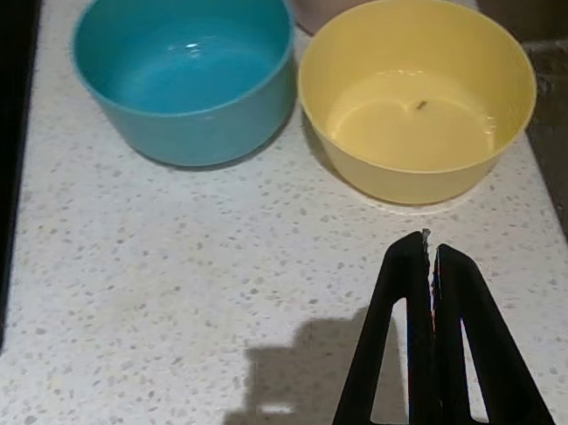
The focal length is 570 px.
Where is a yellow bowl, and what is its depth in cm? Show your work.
Location: (417, 99)
Endpoints: (341, 174), (479, 13)
Span in pixels = √((479 - 341)² + (174 - 13)²) = 212 px
Real span ≈ 11.8 cm
Depth = focal length · real span / span in pixels = 570 · 11.8 / 212 = 31.7 cm
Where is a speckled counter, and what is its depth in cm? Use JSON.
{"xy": [158, 307], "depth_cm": 28.8}
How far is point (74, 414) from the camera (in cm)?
26.2
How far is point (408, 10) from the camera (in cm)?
32.4
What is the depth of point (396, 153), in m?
0.33
